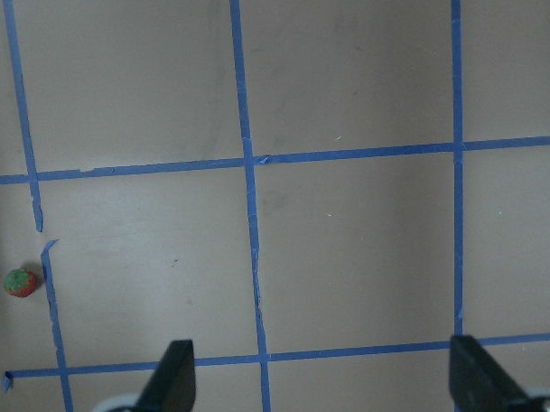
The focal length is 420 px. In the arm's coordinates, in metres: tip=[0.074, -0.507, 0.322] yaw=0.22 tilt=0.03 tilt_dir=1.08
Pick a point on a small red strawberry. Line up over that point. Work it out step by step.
Small red strawberry: at (20, 283)
Where the gripper would land: (296, 223)
Gap right in the picture ≈ -0.306 m
Gap up in the picture ≈ -0.055 m
Picture right, in the arm's axes = (cos(yaw), sin(yaw)) = (cos(0.22), sin(0.22)) = (0.976, 0.218)
Picture up, in the arm's axes = (-sin(yaw), cos(yaw)) = (-0.218, 0.976)
Move = gap right · picture right + gap up · picture up = -0.306 · (0.976, 0.218) + (-0.055) · (-0.218, 0.976) = (-0.287, -0.120) m
Goal = tip + move = (0.074, -0.507) + (-0.287, -0.120) = (-0.213, -0.627) m
Length of the move = √((-0.287)² + (-0.120)²) = 0.311 m
Lined up before moving (within 0.02 m)? 0.311 ≥ 0.02, so no
